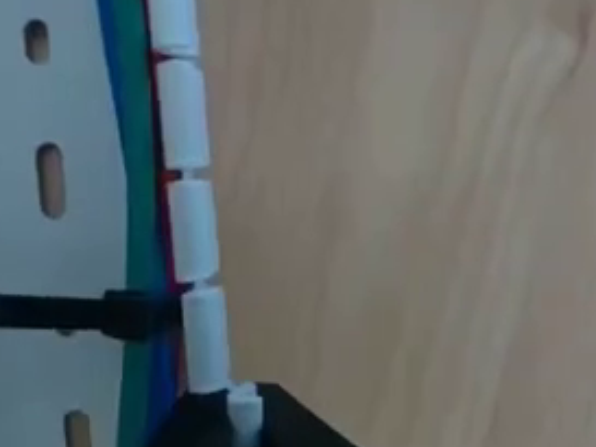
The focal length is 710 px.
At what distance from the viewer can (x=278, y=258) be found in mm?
149

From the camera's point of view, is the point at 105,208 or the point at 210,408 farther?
the point at 105,208

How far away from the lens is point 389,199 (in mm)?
155

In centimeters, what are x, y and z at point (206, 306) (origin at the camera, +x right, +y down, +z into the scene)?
(-1.2, 1.1, 9.5)

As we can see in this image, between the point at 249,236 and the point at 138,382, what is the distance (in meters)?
0.039

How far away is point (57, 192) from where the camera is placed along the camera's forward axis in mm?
130

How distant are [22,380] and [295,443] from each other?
0.069 metres

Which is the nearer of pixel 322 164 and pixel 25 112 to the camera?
pixel 25 112

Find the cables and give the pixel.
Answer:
[132,110]

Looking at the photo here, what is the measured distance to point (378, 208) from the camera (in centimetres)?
15.4

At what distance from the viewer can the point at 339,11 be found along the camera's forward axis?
6.07 inches

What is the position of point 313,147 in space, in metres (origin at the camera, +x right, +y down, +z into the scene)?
(0.002, -0.015, 0.151)

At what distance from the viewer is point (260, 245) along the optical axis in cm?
14.8

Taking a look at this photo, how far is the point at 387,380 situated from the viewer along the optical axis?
0.153 meters

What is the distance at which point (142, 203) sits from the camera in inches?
5.09

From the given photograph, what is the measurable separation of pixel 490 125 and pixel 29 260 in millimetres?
99

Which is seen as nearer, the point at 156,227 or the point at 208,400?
the point at 208,400

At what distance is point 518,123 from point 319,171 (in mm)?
44
